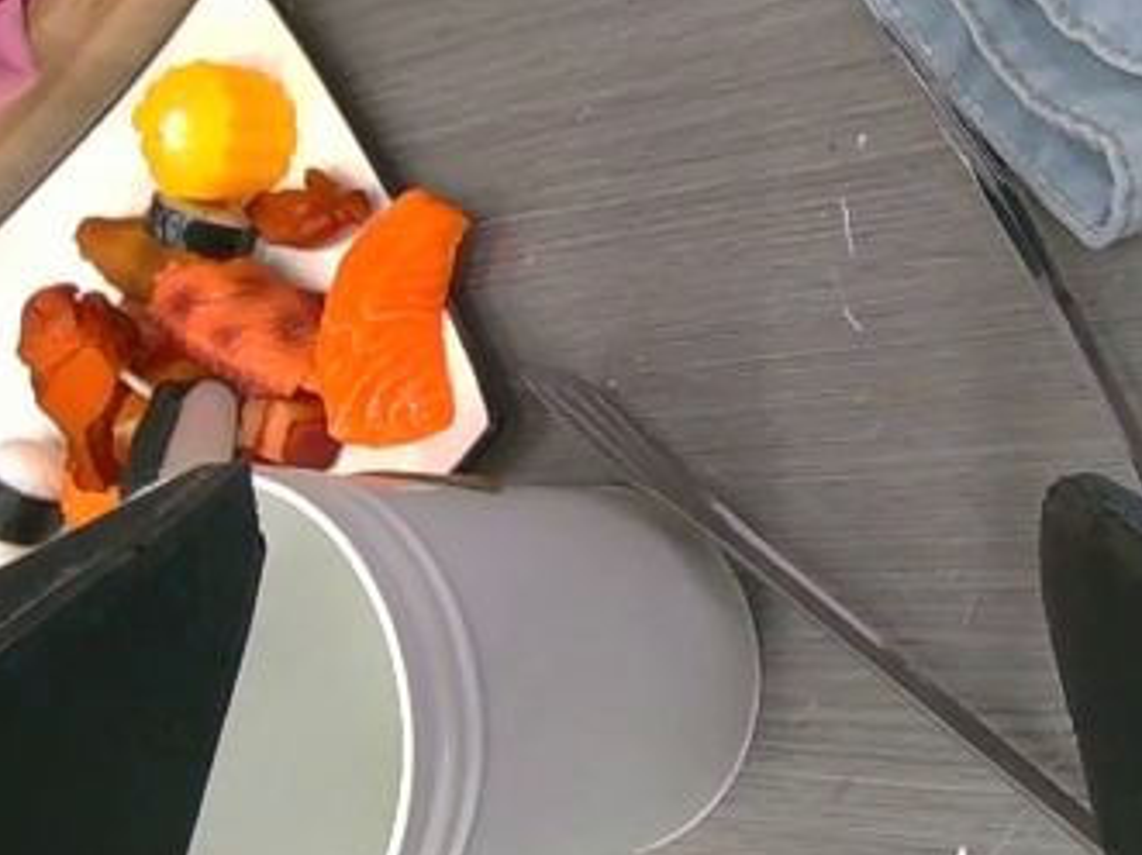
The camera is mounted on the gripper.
Q: check: width of the food at (x=381, y=346) < 8 centimeters?
1. Yes
2. No
A: 1
